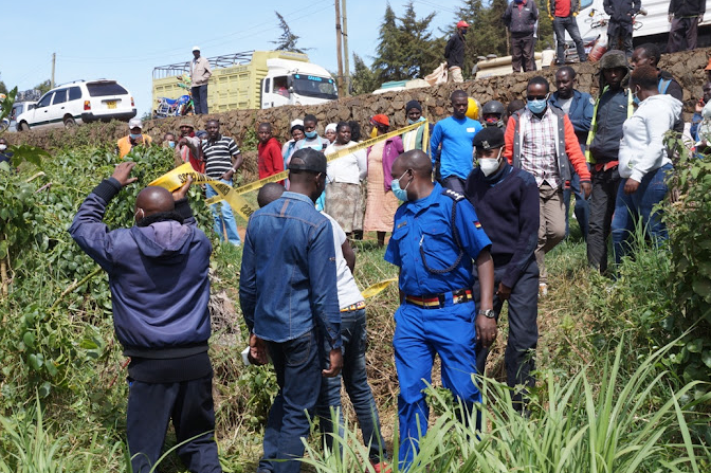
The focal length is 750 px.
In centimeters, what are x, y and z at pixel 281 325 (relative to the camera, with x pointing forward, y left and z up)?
(394, 38, -47)

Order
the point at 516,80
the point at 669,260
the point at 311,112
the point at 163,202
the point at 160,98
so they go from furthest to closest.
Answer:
the point at 160,98 → the point at 311,112 → the point at 516,80 → the point at 669,260 → the point at 163,202

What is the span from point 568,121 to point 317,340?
3.66 meters

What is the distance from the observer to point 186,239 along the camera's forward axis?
12.5ft

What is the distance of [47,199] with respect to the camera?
6010 millimetres

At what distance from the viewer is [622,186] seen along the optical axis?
6.17 m

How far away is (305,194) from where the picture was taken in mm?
4115

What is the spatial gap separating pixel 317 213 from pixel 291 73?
64.8 ft

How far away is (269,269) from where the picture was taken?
13.1 ft

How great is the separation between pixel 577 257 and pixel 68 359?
4.79m

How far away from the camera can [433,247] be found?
420cm

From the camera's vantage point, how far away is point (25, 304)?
205 inches

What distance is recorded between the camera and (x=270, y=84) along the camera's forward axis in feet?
77.2

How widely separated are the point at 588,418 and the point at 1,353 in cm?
367

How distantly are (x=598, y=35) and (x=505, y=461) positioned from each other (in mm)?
15443

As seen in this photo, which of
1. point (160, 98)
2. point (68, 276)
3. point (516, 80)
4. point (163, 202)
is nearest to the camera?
point (163, 202)

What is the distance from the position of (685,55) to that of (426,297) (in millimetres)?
10478

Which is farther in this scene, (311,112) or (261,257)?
(311,112)

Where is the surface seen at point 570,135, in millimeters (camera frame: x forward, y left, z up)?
(6589, -1877, 877)

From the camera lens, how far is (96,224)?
12.8 feet

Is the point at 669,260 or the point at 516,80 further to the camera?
the point at 516,80

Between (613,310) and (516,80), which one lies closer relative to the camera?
(613,310)

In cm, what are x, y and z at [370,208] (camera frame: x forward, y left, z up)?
(983, -20, 36)
